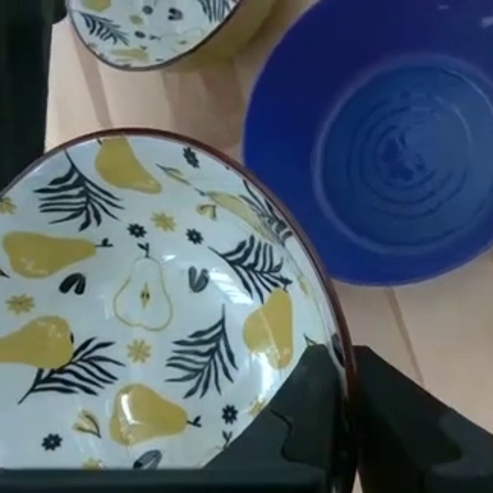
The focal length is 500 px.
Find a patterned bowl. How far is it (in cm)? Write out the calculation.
Location: (146, 35)
Edge pixels: (76, 34), (253, 34)
Apparent size = 253 - 76 = 177 px
Real size ≈ 8.4 cm
Distance from the camera = focal length · real size / apparent size = 500 · 8.4 / 177 = 23.7 cm
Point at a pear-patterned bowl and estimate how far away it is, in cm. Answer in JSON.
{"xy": [143, 305], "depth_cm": 14.1}
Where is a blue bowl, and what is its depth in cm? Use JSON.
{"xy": [403, 116], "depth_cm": 21.9}
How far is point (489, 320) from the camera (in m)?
0.20
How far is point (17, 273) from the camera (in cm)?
14.1
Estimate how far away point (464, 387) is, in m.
0.20
